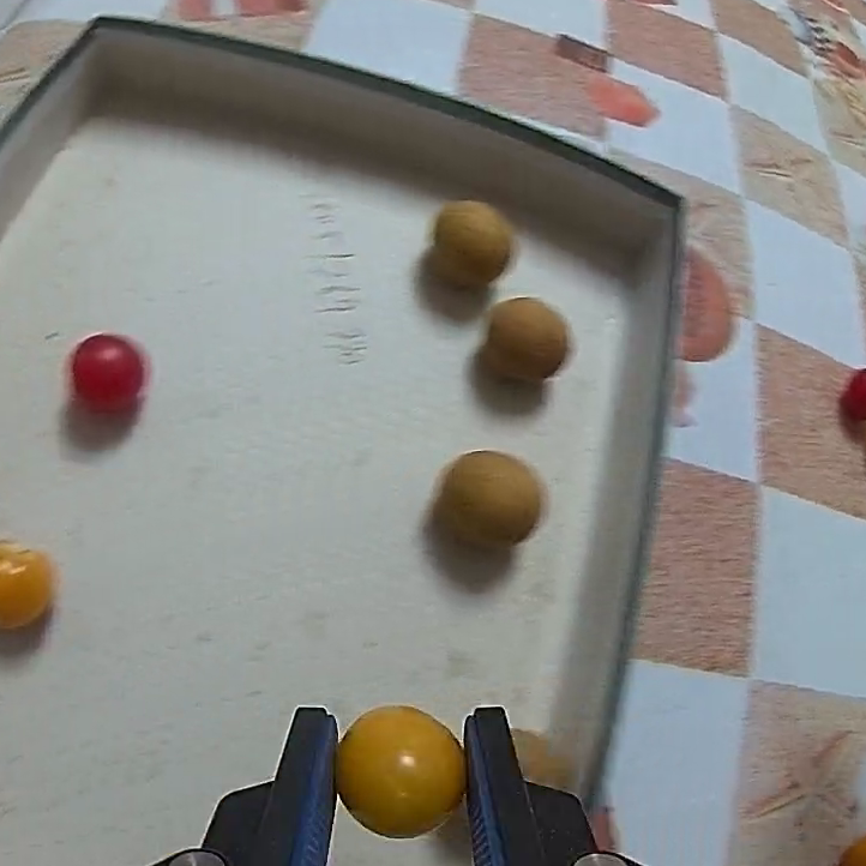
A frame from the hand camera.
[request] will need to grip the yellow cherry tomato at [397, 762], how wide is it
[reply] 2.1 cm or so.
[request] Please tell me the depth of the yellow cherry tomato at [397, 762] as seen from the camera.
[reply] Close to 10.8 cm.
